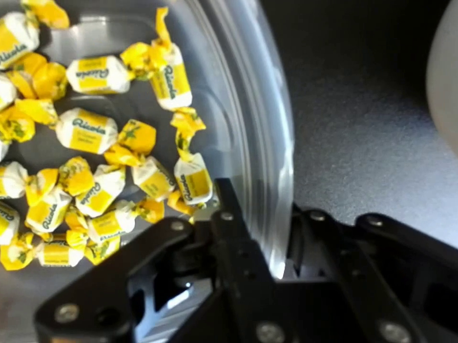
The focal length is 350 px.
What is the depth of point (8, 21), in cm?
14.4
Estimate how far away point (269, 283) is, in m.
0.086
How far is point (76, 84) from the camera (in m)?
0.161
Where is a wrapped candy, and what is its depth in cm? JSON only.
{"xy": [88, 129], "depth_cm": 16.8}
